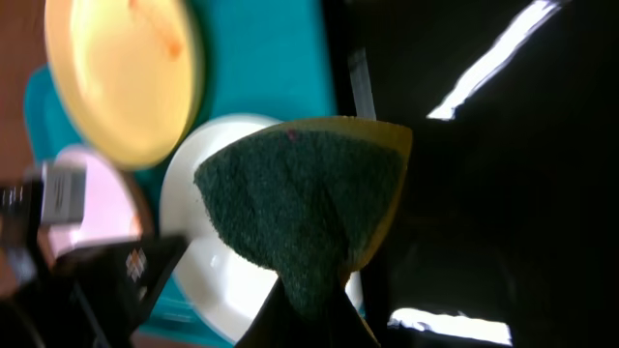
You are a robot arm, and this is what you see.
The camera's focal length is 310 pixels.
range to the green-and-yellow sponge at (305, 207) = 7.4 cm
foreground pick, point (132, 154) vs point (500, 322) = point (500, 322)
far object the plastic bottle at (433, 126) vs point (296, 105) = not in this picture
